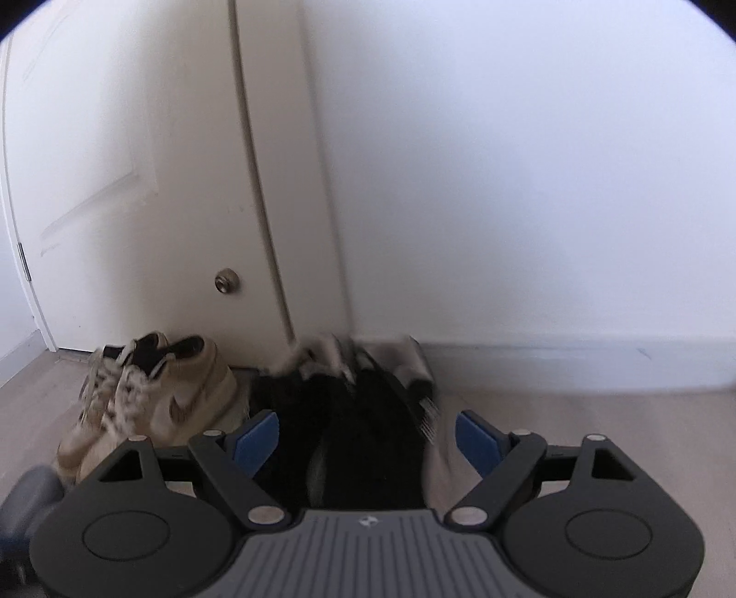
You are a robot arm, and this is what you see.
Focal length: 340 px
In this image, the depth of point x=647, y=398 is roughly 23.2 cm.
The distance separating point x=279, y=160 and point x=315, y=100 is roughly 6.4 cm.
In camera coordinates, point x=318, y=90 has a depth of 23.8 cm.
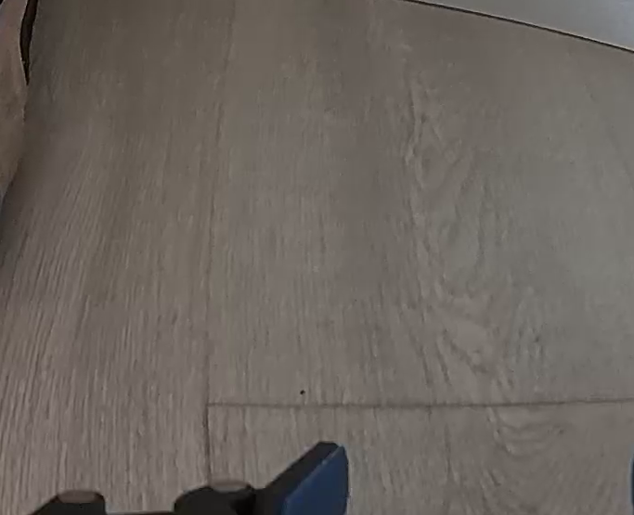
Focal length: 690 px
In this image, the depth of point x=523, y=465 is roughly 20.9 cm.
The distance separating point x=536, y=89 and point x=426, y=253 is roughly 13.6 cm.
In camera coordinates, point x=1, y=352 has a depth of 20.3 cm.
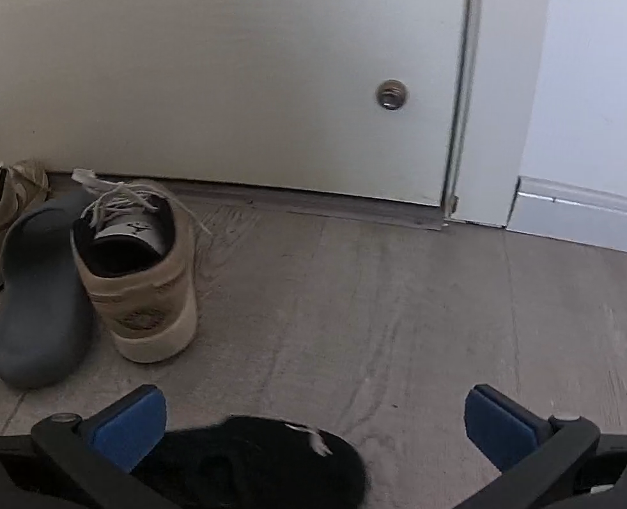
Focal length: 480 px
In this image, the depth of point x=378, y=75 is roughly 42.9 cm.
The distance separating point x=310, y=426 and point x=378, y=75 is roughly 31.8 cm.
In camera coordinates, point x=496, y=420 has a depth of 10.5 cm.
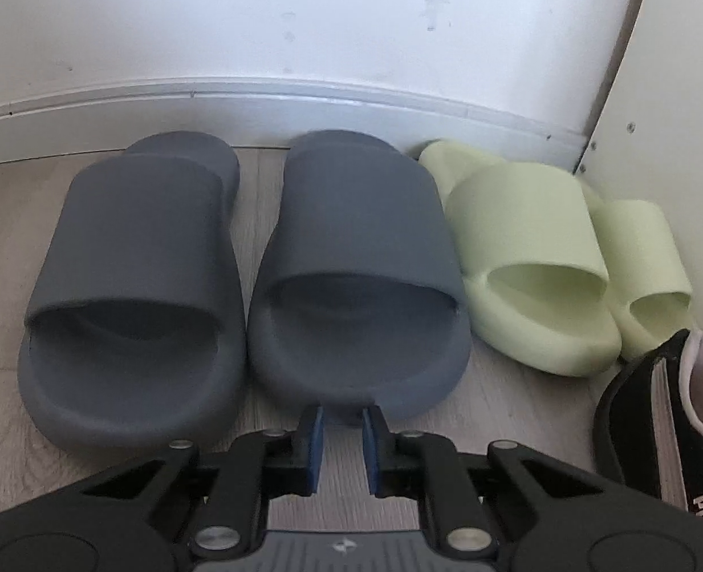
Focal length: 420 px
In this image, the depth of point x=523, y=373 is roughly 24.0 cm.
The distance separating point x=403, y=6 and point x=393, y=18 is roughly 1.4 cm.
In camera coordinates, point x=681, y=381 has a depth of 15.1 cm.
